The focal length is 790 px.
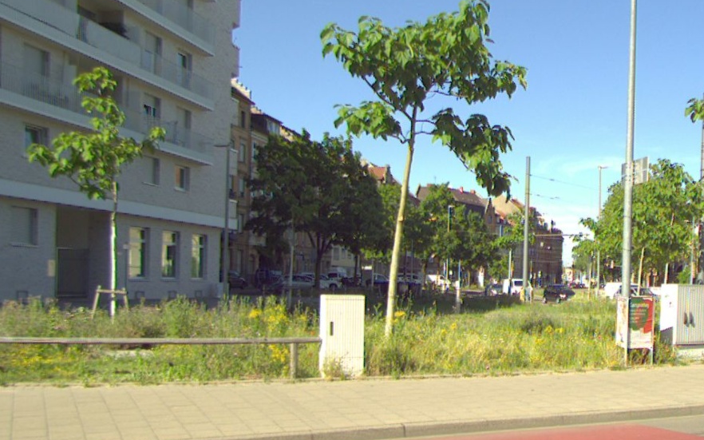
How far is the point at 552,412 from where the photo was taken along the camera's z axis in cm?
877

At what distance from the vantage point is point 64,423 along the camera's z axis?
310 inches

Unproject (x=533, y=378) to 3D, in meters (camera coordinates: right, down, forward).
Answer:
(2.61, 2.17, 11.03)

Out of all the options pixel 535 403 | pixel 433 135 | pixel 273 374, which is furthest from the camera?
pixel 433 135

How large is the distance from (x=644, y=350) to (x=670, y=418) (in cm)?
463

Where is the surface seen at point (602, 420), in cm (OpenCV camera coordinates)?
(288, 221, 867)

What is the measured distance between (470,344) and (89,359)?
5.84 metres

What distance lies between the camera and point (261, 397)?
30.7ft

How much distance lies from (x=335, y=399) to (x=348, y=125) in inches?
278

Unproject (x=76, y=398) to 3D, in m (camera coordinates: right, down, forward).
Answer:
(-3.01, 1.92, 9.15)

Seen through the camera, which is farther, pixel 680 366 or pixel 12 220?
pixel 12 220

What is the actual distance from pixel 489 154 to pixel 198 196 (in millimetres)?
31112

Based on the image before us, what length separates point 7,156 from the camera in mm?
30380

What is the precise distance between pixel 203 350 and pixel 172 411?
3.60 meters

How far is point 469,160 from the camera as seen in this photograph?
1380 centimetres

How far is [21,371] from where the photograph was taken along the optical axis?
422 inches

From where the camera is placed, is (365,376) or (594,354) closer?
(365,376)

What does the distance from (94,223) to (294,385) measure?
94.6 feet

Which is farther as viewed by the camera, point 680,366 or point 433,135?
point 433,135

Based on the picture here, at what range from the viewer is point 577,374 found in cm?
1137

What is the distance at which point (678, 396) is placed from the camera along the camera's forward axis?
970cm

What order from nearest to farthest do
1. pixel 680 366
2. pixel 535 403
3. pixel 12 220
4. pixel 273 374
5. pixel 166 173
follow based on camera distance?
pixel 535 403
pixel 273 374
pixel 680 366
pixel 12 220
pixel 166 173

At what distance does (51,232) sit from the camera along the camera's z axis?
123 feet
